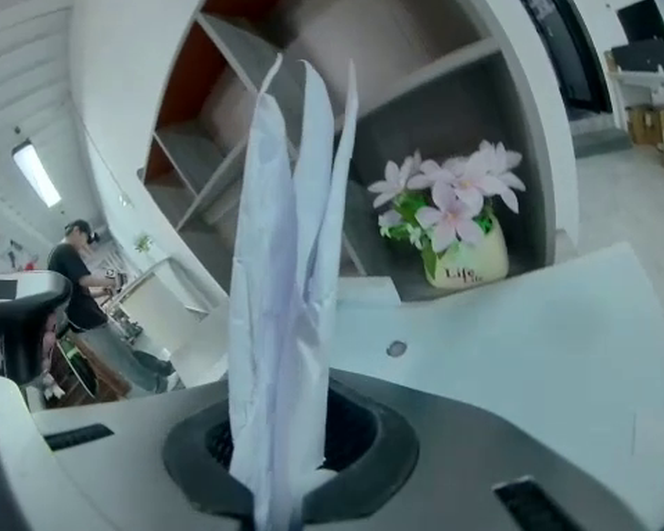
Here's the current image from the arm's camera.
<question>How far do you reckon pixel <429, 279> is from pixel <215, 198> in millimetres? Roughly is fine. Digits only.</question>
<answer>623</answer>
<question>Can you estimate how far pixel <222, 137> is from pixel <223, 164> in millimetres? Roughly is fine. Digits only.</question>
<answer>208</answer>
<question>What's the camera depth reading for pixel <153, 144> in millimetres? Roughly is fine. Digits only.</question>
<answer>378</answer>
<question>How far away from the viewer does pixel <223, 164> sit in millimetres? Roughly is fine. Digits only.</question>
<answer>316</answer>
<question>How far away from the viewer does pixel <128, 121> sit in millimetres? Roughly is fine. Digits only.</question>
<answer>532</answer>
